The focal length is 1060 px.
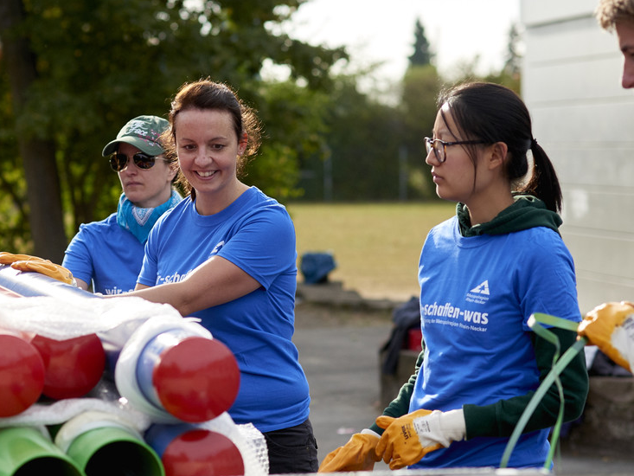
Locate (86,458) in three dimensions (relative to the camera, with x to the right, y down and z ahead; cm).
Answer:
(-41, 39, 189)

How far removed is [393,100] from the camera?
188 ft

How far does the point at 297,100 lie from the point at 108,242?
10225 millimetres

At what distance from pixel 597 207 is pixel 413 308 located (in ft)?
7.09

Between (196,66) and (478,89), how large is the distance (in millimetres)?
9460

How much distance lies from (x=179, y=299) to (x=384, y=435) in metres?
0.64

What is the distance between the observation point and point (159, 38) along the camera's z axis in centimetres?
1190

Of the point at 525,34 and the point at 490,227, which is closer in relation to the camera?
the point at 490,227

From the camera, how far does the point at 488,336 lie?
2.60 meters

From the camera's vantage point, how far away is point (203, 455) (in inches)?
76.2

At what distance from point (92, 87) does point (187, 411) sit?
10834mm

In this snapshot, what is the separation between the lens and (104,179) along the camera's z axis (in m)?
13.5

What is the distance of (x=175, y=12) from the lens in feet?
39.8

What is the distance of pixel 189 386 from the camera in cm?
190

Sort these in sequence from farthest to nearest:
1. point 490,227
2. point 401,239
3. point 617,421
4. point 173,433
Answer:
point 401,239 → point 617,421 → point 490,227 → point 173,433

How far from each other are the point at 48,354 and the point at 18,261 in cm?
94

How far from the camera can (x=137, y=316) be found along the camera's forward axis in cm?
211

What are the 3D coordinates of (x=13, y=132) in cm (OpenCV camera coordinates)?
(-352, -122, 1234)

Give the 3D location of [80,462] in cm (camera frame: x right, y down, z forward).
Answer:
(-42, 40, 189)

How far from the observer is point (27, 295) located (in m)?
2.56

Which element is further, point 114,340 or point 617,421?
point 617,421

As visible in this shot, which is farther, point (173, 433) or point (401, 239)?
point (401, 239)

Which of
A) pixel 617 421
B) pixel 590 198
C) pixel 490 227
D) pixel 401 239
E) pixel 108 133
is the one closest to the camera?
pixel 490 227
